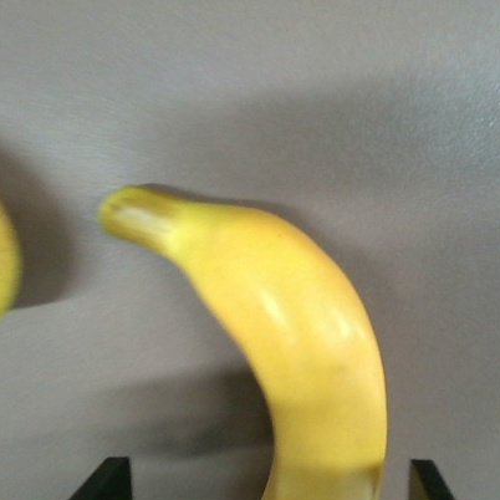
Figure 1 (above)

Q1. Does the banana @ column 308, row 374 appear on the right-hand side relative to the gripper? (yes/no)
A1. Yes.

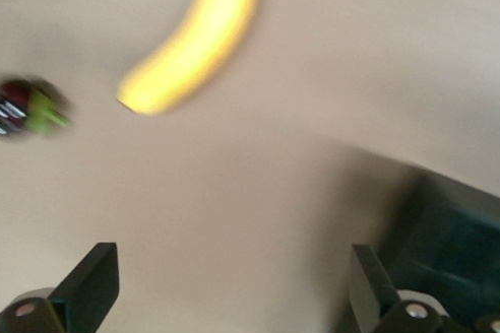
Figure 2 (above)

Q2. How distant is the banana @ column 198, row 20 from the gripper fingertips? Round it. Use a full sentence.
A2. The distance from the fingertips to the banana @ column 198, row 20 is 23 cm.

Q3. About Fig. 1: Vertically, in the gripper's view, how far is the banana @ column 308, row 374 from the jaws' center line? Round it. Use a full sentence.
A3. In end-effector coordinates, the vertical delta from the gripper's pointing axis to the banana @ column 308, row 374 is 4 cm up.

